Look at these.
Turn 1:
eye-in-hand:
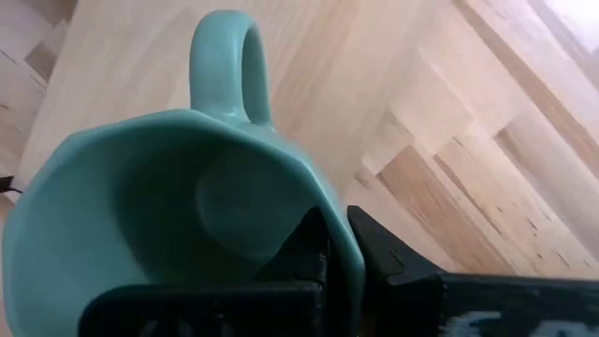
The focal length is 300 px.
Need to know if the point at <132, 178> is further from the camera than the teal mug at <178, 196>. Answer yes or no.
No.
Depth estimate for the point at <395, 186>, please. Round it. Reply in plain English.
25 cm.
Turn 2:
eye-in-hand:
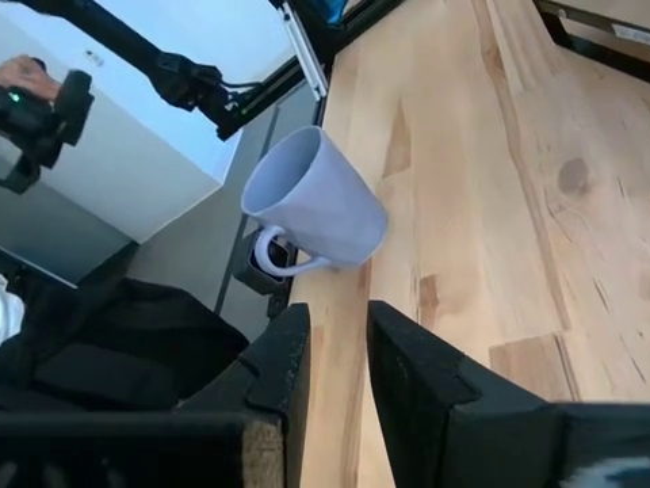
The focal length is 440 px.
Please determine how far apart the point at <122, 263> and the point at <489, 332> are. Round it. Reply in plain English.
They're about 394 cm apart.
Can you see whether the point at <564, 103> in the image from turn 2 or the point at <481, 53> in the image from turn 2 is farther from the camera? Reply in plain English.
The point at <481, 53> in the image from turn 2, it's more distant.
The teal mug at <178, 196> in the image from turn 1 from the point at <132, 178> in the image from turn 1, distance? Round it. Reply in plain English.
Somewhere around 3 cm.
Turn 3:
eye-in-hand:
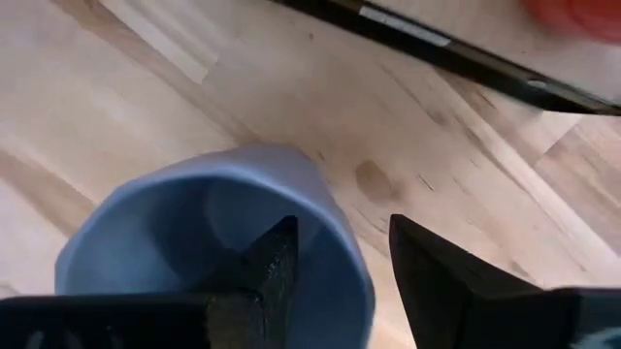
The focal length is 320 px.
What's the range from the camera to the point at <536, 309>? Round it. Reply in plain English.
I'd say 4 cm.
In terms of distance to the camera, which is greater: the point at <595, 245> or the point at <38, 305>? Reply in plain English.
The point at <595, 245>, by depth.
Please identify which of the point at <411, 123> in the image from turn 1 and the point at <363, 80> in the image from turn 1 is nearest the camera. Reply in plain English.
The point at <363, 80> in the image from turn 1 is closer to the camera.
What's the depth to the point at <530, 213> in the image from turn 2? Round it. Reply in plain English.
Somewhere near 29 cm.
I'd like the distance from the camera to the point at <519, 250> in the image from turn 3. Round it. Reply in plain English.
Roughly 19 cm from the viewpoint.
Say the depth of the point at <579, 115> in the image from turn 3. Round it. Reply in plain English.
Roughly 17 cm from the viewpoint.
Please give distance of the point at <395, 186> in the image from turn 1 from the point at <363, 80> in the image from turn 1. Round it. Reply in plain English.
Roughly 10 cm in a straight line.
